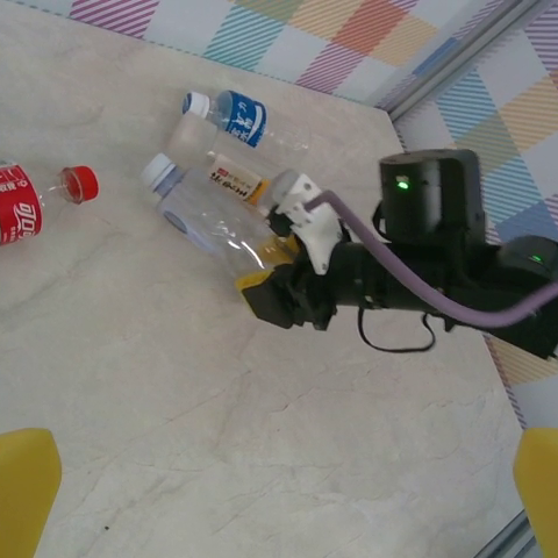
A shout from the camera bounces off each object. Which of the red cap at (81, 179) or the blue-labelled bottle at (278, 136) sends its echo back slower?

the blue-labelled bottle

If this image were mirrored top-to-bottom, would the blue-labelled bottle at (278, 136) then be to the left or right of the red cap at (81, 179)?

right

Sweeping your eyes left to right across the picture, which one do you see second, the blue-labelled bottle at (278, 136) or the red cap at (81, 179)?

the blue-labelled bottle

